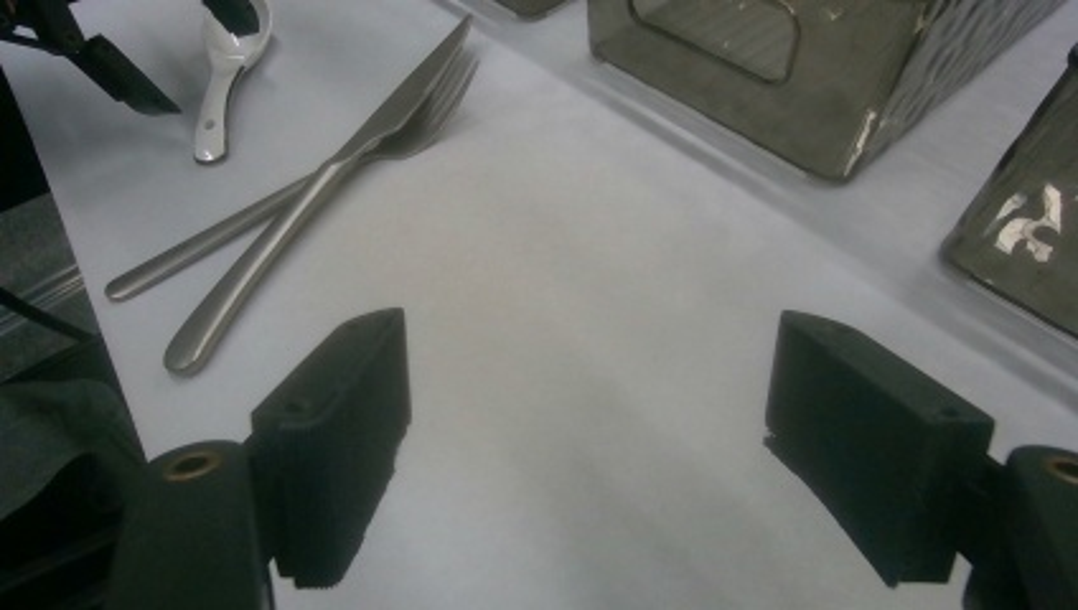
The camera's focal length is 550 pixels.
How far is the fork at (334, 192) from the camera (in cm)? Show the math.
Real size ~ 19.7 cm
Endpoints: (165, 362), (469, 59)
Size in the image = sqrt((469 - 165)**2 + (362 - 59)**2) = 429 px
Distance from the camera = focal length * real size / size in the image = 550 * 19.7 / 429 = 25.3 cm
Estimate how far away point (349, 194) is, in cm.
25.2
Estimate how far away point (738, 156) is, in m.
0.24
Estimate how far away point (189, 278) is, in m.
0.23
